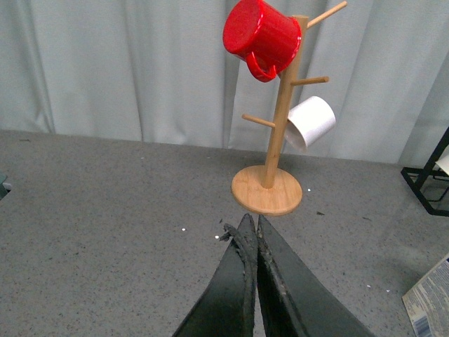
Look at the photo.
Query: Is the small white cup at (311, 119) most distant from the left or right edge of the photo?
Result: Left
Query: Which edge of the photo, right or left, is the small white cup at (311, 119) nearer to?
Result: Right
